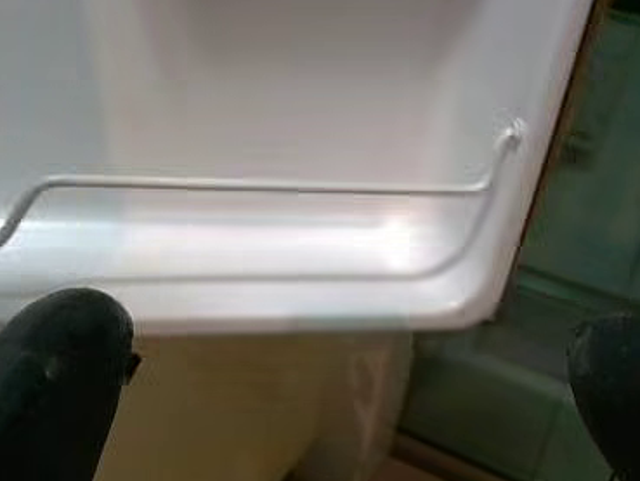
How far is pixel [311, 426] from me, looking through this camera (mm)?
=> 947mm
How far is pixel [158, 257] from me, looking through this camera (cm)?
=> 27.8cm
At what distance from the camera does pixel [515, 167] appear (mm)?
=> 271mm
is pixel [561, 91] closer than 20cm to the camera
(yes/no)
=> no
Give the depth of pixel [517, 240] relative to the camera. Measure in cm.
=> 28.5cm
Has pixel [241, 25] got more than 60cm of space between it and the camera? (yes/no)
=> no
